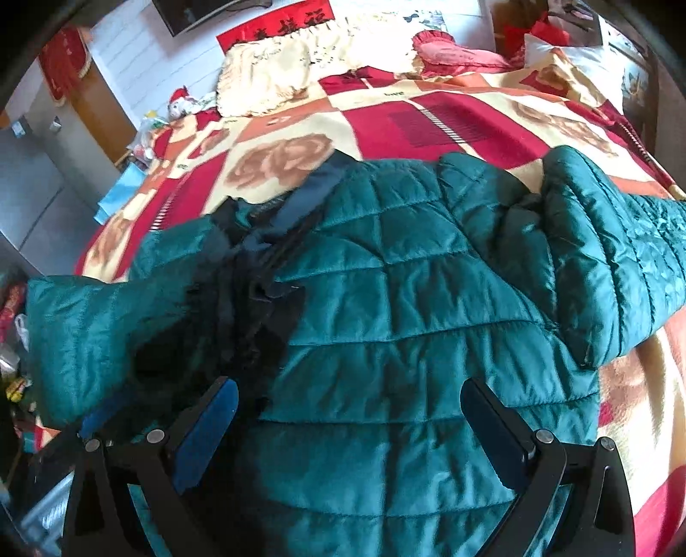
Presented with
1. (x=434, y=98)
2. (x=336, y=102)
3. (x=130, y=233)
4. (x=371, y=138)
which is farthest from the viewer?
(x=336, y=102)

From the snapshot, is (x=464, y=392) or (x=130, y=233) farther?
(x=130, y=233)

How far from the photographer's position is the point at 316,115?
17.01 inches

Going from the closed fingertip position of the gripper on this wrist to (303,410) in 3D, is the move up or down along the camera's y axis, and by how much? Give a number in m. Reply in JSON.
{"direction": "down", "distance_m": 0.023}

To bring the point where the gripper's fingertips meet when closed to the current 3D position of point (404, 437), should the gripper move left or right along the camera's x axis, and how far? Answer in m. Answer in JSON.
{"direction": "right", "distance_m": 0.028}

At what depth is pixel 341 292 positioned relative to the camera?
6.99 inches

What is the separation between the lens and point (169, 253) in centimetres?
25.7

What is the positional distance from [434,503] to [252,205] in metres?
0.31

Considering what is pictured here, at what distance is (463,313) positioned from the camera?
0.14 m

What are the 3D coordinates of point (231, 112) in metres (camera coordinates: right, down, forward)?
(-0.399, -0.673, 0.685)

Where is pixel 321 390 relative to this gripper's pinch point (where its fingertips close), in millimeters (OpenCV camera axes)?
(-15, 12, 14)

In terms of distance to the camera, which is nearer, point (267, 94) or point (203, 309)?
point (203, 309)

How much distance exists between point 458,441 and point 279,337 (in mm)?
123

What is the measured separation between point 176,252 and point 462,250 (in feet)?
0.95

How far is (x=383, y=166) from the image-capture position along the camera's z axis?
0.730 ft

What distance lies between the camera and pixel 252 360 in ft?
0.52

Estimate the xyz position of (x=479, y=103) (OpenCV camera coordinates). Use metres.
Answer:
(0.237, -0.355, 0.321)

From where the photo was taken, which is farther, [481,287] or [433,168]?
[433,168]

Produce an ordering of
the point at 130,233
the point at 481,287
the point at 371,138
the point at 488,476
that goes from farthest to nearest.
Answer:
the point at 130,233, the point at 371,138, the point at 481,287, the point at 488,476

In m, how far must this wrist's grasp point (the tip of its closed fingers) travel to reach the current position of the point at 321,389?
0.02

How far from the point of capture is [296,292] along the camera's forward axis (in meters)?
0.18

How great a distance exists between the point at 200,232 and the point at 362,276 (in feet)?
0.67

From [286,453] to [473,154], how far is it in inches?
13.86

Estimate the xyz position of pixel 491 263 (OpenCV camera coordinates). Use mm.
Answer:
(92, -26, 147)

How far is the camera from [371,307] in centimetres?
16.6

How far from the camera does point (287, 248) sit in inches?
7.93

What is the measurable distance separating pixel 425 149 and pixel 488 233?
19.9cm
